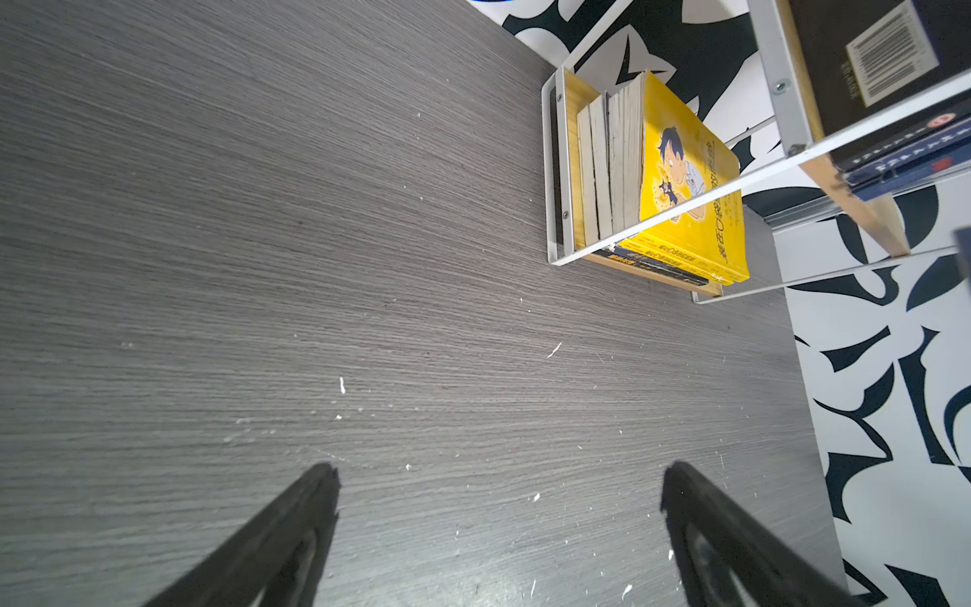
How much more must the gripper move forward for its fingers to be level with the blue cover near (x=878, y=169)?
Answer: Approx. 134mm.
In image terms, is the blue cover near (x=878, y=169) left of the end effector? Yes or no?
Answer: No.
